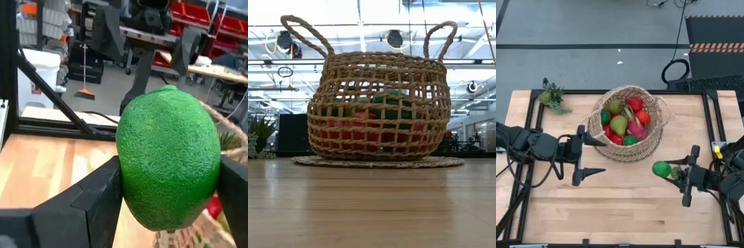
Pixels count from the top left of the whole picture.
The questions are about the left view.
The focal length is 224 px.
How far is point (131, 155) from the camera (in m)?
0.091
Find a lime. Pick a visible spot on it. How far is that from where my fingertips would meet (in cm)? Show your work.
Where the fingertips would meet: at (167, 163), depth ≈ 10.9 cm
Lime: at (167, 157), depth ≈ 8.7 cm
Forward = object depth - fingertip depth = 8.7 - 10.9 = -2.2 cm
Right of the fingertips ≈ -0.2 cm
Down from the fingertips ≈ -0.6 cm
Distance = √(forward² + right² + down²) = √((-2.2)² + (-0.2)² + (-0.6)²) = 2.3 cm
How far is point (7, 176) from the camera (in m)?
0.501
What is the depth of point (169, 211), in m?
0.089
